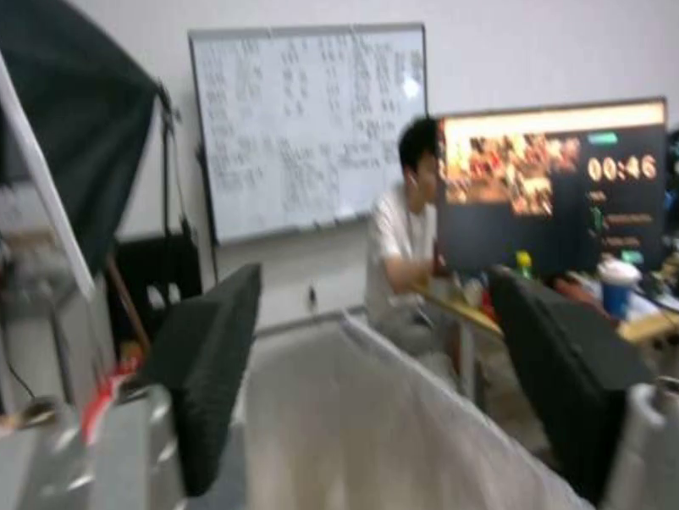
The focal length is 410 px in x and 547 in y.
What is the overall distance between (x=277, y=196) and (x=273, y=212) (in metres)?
0.07

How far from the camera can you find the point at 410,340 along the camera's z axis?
1749 millimetres

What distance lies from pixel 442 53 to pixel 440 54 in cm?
1.2

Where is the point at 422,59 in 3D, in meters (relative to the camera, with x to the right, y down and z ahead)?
(0.531, -0.928, 2.628)

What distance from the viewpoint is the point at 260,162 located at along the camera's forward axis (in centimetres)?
238.7

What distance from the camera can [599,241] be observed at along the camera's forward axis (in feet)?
3.74

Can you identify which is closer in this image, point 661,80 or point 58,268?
point 58,268

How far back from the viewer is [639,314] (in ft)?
3.84

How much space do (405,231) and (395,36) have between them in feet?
4.10

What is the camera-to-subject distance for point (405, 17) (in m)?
2.60

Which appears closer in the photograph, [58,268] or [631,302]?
[631,302]

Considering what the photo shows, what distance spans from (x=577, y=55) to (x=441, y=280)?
95.48 inches

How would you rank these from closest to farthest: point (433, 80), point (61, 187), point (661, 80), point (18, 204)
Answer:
point (61, 187) < point (18, 204) < point (433, 80) < point (661, 80)

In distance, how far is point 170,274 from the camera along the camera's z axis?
8.167ft

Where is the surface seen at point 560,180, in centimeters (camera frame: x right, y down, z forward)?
(62.0, -15.6, 114.8)

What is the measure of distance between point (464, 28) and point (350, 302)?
1.58 m

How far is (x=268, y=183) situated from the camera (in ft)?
7.95

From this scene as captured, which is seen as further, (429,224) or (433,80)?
(433,80)

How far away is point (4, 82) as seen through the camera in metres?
0.93

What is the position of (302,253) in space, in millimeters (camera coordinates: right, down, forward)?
(-244, -4, 2743)

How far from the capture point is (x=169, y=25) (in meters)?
2.25

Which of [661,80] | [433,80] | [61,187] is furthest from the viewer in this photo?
[661,80]

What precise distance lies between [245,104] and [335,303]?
1173mm
